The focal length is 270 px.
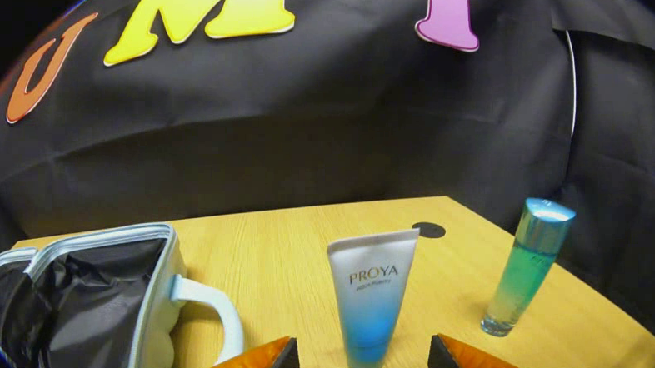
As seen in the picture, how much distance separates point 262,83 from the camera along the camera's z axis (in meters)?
0.366

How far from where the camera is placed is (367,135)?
0.420 meters

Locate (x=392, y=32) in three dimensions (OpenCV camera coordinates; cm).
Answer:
(9.2, -29.5, 36.7)

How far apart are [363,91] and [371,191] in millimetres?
197

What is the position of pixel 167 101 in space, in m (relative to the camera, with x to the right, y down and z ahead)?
(-0.252, -0.156, 0.340)

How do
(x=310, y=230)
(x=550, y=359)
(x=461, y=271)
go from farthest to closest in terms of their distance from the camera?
1. (x=310, y=230)
2. (x=461, y=271)
3. (x=550, y=359)

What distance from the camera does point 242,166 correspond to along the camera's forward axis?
40.0cm

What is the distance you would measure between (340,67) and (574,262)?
708 mm

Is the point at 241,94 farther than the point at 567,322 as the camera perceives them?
Yes

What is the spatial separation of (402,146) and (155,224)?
38.9cm

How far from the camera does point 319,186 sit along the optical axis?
1.453 ft

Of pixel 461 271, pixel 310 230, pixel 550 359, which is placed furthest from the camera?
pixel 310 230

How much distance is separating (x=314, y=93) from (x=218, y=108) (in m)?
0.146

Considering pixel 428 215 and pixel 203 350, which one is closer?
pixel 203 350

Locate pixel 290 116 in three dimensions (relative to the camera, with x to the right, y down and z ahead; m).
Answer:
(-0.058, -0.118, 0.389)

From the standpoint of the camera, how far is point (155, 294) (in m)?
0.156

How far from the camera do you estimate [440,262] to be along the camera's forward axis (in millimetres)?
289

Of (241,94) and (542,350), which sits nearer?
(542,350)

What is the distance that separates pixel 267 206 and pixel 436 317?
1.081 ft

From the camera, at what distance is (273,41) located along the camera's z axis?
1.138 ft

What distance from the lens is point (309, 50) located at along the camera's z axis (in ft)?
1.187

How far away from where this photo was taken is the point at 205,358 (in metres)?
0.162

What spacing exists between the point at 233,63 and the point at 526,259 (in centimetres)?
44.3
